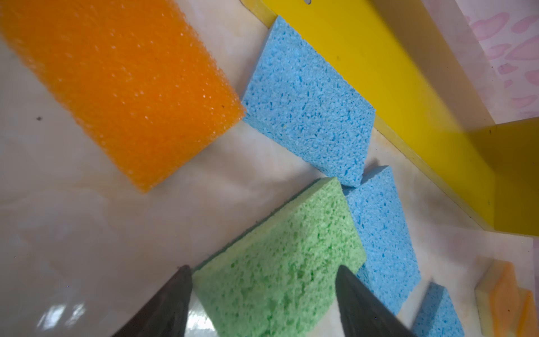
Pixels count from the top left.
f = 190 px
Q1. Sorting items by how far they are from the camera, farthest first, does the green sponge at <264, 287> come after the light blue sponge at <390, 275>?
A1. yes

Q2. If this photo were mirrored horizontally, on which side of the orange sponge at <118, 56> would the gripper appear, left or right?
A2. left

Q3. If y counts upward from the bottom of the image, does max(y of the orange sponge at <118, 56>, y of the green sponge at <264, 287>) equal the y of the orange sponge at <118, 56>?
A3. yes

Q4. If the light blue sponge at <390, 275> were turned to face the orange sponge at <118, 56>, would it be facing to the right or left in the photo?
A4. left

Q5. When rendering a z-buffer whose values increase with distance from the camera, which has the smaller value, the light blue sponge at <390, 275> or the orange sponge at <118, 56>?
A5. the orange sponge

Q6. Which way would a fan aimed from the green sponge at <264, 287> at the light blue sponge at <390, 275> push the air, left or right as seen by the camera?
A6. right

